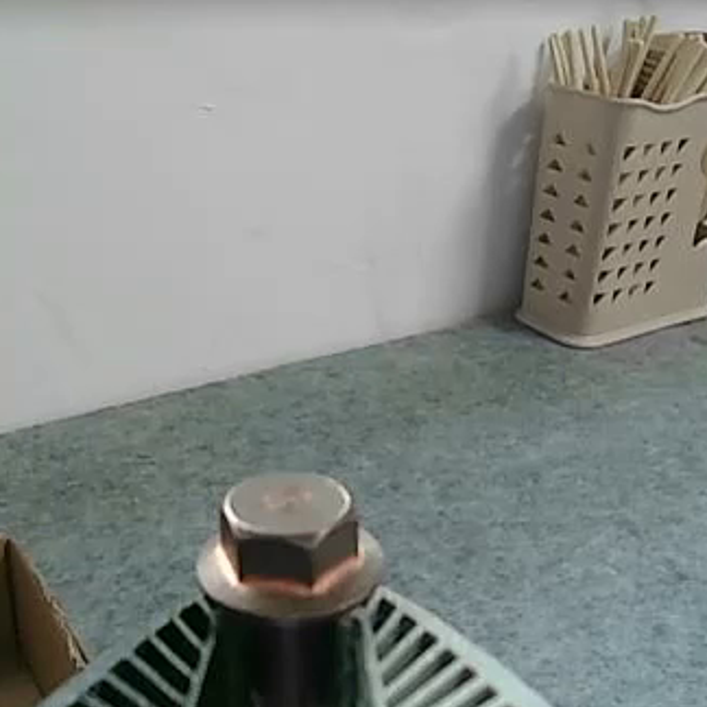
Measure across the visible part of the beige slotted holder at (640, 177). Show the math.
Physical span ≈ 16.2 cm
Edges: (625, 336), (653, 102)
Span in pixels = √((653 - 625)² + (336 - 102)²) = 236 px
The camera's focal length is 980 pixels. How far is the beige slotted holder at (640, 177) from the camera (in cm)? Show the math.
Depth = focal length · physical span / span in pixels = 980 · 16.2 / 236 = 67.3 cm
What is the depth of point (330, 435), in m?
0.537
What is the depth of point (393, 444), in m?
0.533
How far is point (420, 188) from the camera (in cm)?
62.2
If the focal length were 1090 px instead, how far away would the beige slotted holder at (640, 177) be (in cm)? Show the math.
Depth = focal length · physical span / span in pixels = 1090 · 16.2 / 236 = 74.8 cm
